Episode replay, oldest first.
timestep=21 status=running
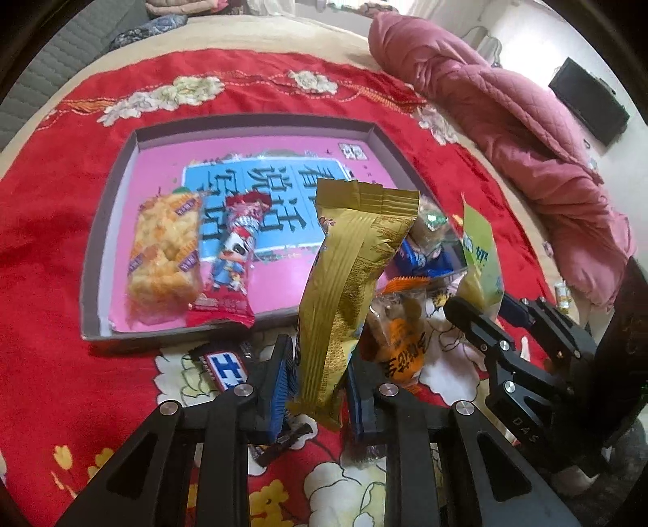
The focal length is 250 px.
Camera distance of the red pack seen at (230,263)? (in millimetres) Approx. 132 mm
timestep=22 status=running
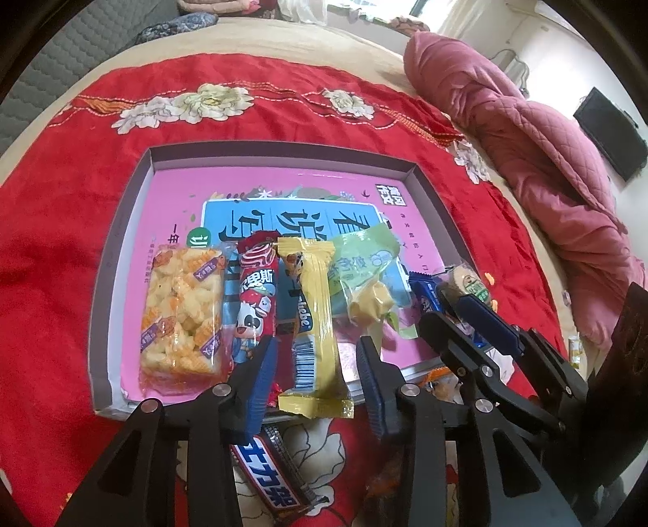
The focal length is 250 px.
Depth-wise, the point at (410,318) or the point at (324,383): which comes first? The point at (324,383)
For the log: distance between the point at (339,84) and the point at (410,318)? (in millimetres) Approx. 460 mm
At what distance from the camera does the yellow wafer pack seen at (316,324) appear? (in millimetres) Approx. 127 mm
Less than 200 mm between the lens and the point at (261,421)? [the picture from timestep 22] Yes
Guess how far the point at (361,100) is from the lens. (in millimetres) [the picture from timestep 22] Approx. 367 mm
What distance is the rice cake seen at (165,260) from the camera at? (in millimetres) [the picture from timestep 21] Approx. 130 mm
